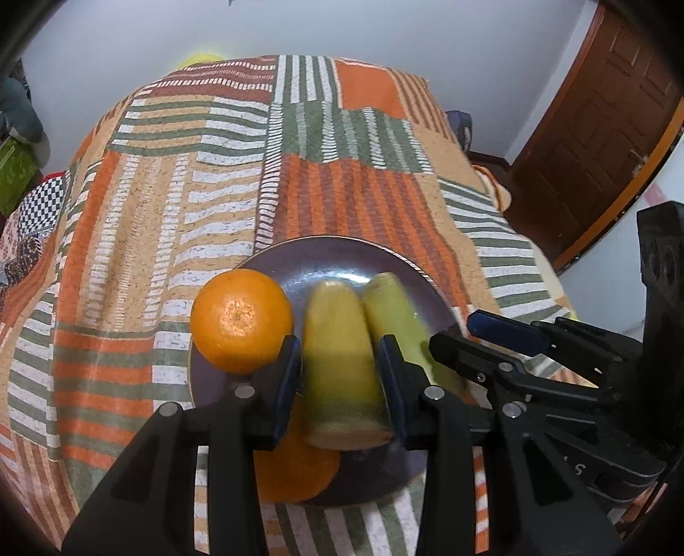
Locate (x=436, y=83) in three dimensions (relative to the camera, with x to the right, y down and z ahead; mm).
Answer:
(495, -1018, 1051)

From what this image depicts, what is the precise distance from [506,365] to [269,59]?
0.51m

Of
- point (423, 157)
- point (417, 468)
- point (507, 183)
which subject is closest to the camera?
point (417, 468)

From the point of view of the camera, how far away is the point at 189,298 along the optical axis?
168 millimetres

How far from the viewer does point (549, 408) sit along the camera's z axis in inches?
2.50

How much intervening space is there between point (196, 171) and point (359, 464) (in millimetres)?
294

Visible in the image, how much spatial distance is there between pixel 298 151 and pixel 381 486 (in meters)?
0.31

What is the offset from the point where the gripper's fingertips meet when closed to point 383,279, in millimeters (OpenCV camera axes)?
(28, -32, 50)

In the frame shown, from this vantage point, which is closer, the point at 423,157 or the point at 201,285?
the point at 201,285

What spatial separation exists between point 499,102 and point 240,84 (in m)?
1.72

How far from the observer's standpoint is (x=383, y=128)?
0.33 metres

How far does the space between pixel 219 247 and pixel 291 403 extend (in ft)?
0.50

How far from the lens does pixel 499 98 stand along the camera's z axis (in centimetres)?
117.3

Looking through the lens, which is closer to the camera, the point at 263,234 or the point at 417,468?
the point at 417,468

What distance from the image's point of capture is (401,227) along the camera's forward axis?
0.26m

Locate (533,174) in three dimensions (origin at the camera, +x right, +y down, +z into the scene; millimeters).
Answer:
(1437, -765, 1483)

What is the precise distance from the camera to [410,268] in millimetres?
202

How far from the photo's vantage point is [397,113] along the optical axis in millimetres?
356

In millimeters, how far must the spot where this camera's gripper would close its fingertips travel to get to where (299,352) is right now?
29

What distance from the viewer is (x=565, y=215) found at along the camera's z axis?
1.29m

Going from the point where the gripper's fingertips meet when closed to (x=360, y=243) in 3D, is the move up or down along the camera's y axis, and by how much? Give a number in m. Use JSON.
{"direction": "up", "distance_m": 0.060}

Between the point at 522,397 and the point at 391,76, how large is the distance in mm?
548

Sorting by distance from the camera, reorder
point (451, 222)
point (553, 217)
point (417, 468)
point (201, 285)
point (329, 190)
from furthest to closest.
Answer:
point (553, 217)
point (451, 222)
point (329, 190)
point (201, 285)
point (417, 468)

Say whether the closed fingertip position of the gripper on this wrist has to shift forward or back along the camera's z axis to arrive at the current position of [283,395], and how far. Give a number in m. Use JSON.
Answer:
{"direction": "back", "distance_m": 0.050}

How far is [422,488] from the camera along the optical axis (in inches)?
5.19

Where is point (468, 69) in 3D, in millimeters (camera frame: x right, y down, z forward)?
(684, -1123, 976)

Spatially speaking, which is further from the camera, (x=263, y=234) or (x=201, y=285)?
(x=263, y=234)
